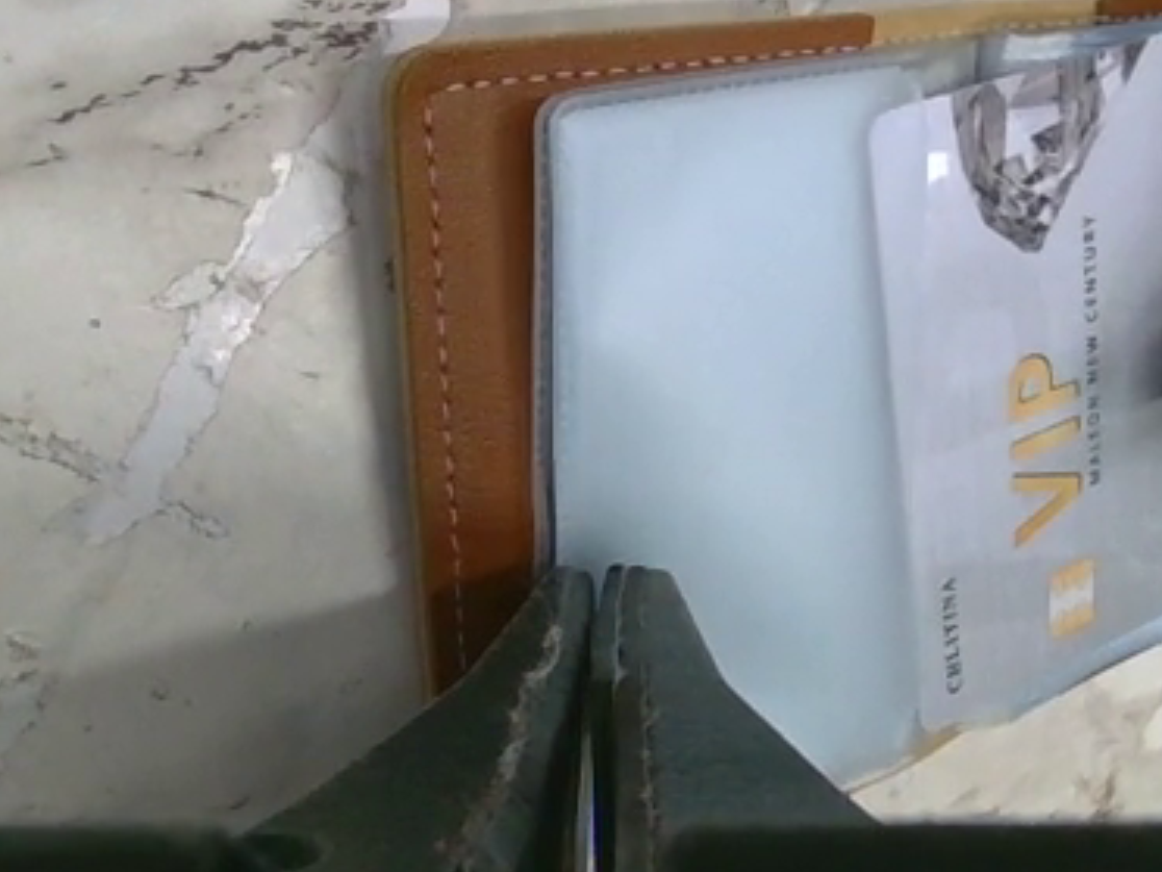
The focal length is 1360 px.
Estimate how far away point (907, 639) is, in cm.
17.7
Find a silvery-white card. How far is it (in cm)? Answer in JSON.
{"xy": [1032, 167], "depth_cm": 16.8}
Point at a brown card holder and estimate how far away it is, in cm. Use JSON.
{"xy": [470, 89], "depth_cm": 12.9}
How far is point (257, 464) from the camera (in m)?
0.130
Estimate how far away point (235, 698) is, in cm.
13.5
